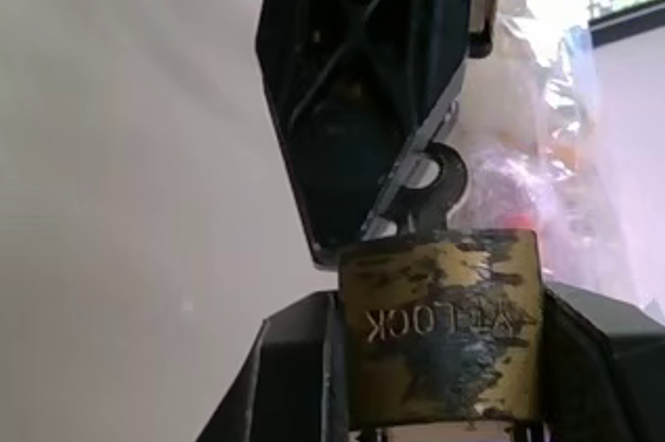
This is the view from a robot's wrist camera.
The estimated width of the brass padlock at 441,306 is 0.022 m.
